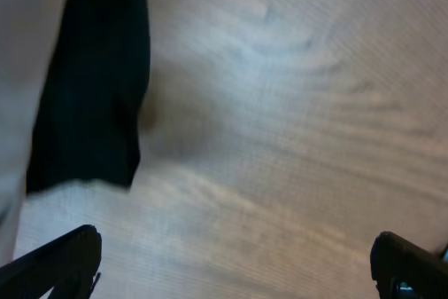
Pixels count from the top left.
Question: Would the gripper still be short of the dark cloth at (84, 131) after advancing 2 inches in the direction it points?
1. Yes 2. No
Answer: 2.

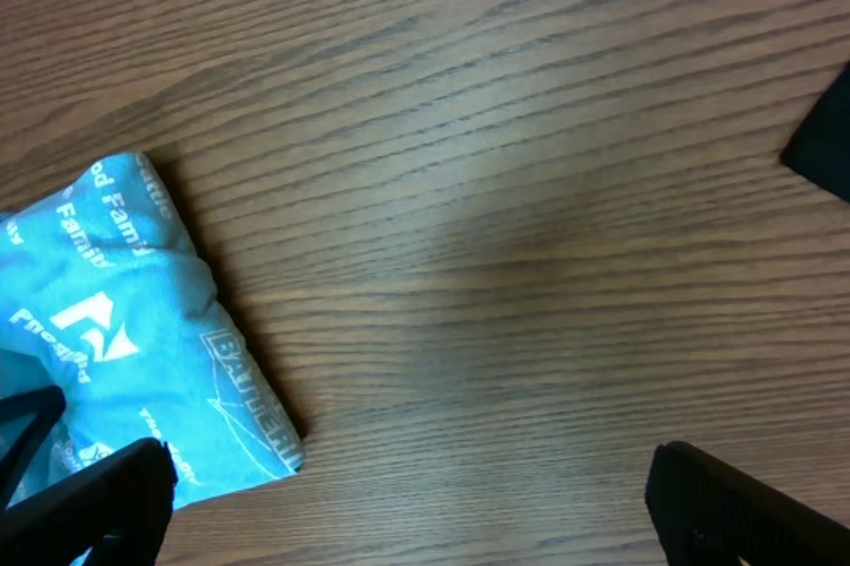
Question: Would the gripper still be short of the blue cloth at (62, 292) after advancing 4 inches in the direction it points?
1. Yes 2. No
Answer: 1.

